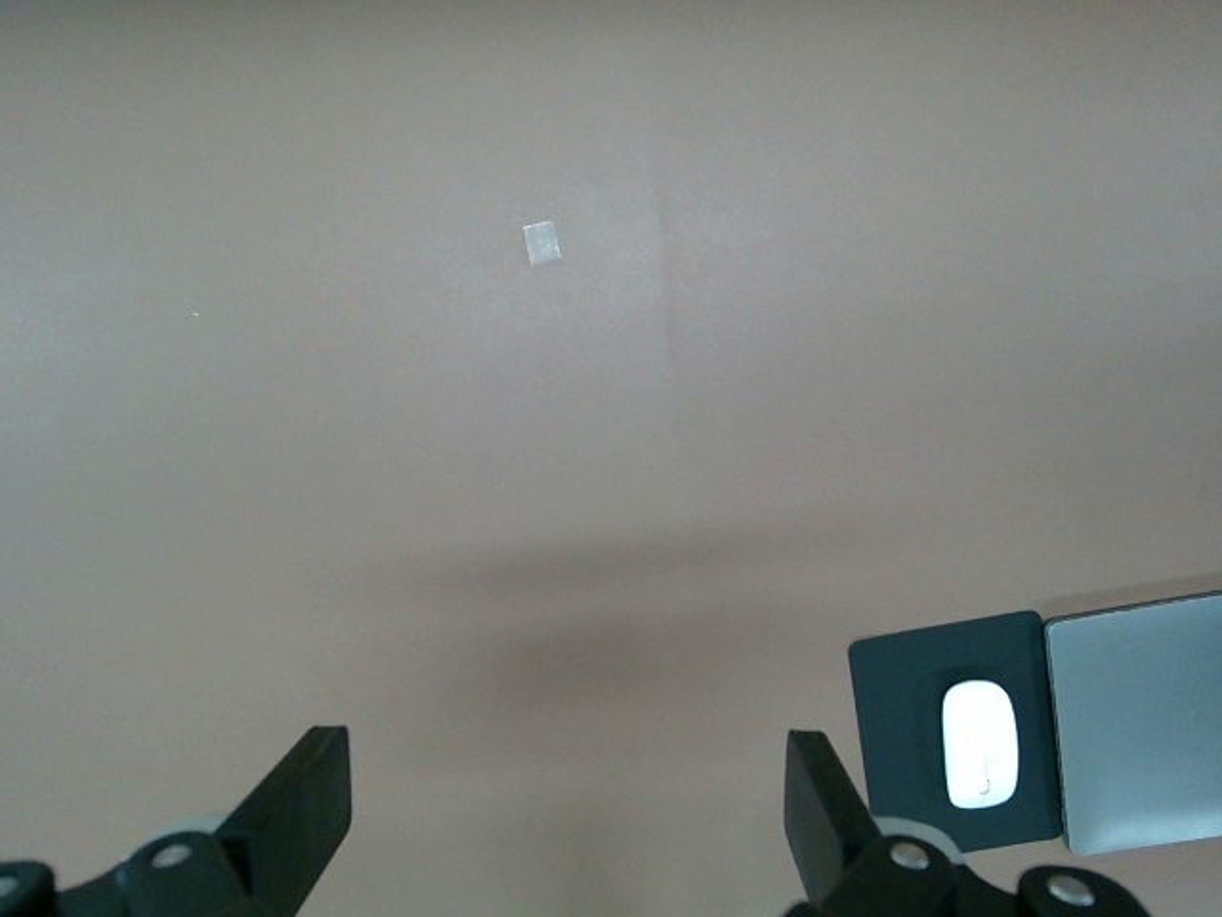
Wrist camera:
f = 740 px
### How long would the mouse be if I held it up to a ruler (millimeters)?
112 mm.

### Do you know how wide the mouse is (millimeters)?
62 mm.

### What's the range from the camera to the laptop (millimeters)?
613 mm.

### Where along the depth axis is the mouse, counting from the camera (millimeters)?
612 mm.

